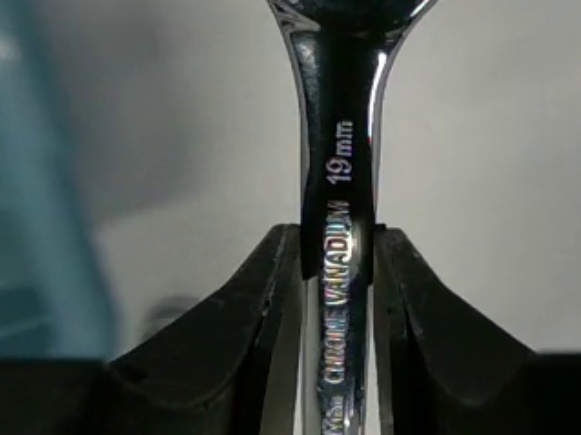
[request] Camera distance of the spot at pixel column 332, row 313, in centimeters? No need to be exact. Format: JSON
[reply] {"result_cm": 14}
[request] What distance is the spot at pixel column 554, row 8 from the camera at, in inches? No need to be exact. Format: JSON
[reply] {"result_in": 12}
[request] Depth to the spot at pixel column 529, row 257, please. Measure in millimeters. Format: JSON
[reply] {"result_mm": 319}
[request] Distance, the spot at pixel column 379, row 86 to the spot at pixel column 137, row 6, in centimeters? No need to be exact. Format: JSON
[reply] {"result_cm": 20}
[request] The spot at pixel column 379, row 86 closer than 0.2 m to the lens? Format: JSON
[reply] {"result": true}
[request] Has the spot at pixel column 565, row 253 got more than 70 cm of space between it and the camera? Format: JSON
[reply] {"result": false}
